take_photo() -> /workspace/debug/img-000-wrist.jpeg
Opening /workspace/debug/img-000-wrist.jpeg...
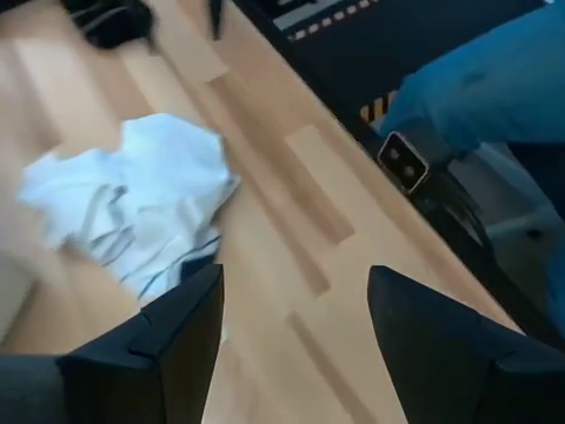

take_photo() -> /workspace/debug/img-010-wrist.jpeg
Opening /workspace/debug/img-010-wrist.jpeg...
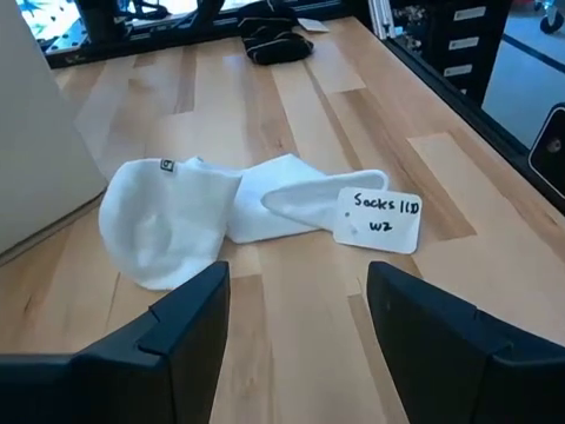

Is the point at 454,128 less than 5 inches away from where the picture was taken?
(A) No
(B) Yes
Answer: (A)
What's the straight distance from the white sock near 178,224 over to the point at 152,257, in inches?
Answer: 0.9 inches.
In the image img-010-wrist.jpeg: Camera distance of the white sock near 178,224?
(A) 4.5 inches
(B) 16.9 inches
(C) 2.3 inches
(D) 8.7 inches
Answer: (D)
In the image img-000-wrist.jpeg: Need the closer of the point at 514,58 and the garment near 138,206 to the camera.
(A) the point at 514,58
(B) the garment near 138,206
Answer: (B)
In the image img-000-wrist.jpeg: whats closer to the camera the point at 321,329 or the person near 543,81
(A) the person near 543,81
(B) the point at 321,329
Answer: (B)
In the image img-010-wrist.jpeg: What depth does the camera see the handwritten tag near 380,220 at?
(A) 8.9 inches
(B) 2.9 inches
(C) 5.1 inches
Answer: (A)
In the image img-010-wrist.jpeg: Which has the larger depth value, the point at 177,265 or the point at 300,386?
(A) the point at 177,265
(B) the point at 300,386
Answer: (A)
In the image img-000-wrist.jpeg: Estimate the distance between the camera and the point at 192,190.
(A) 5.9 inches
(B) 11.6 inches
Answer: (B)
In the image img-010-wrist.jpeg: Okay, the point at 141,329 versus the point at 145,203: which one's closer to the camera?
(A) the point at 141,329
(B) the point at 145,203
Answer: (A)
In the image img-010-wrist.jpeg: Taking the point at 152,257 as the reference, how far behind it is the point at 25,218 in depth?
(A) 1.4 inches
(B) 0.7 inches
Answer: (A)
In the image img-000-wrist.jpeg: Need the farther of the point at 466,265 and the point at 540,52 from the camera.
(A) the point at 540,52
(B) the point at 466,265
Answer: (A)
